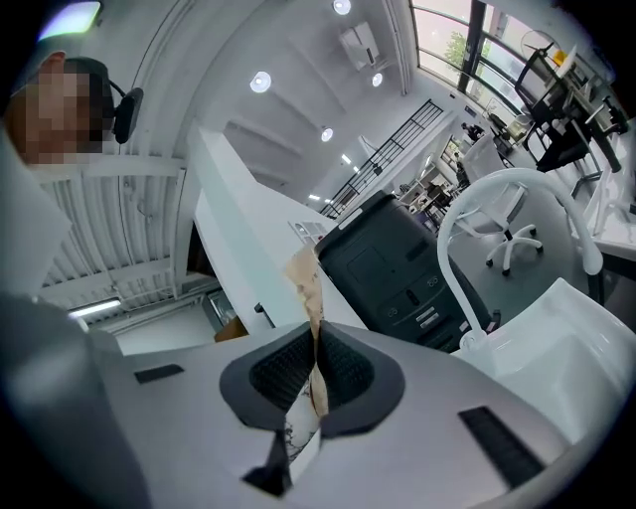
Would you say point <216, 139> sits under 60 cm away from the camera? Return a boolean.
False

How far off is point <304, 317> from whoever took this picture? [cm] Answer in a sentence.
From the viewpoint of this photo, point <304, 317> is 47.5 cm away.

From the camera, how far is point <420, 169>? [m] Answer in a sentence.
The camera sees point <420, 169> at a depth of 4.735 m.

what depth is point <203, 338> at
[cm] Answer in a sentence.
In camera coordinates, point <203, 338> has a depth of 266.5 cm.

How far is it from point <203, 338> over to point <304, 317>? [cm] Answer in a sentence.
The 3D distance between point <203, 338> and point <304, 317> comes to 385.7 cm.

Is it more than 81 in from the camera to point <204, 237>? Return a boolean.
False

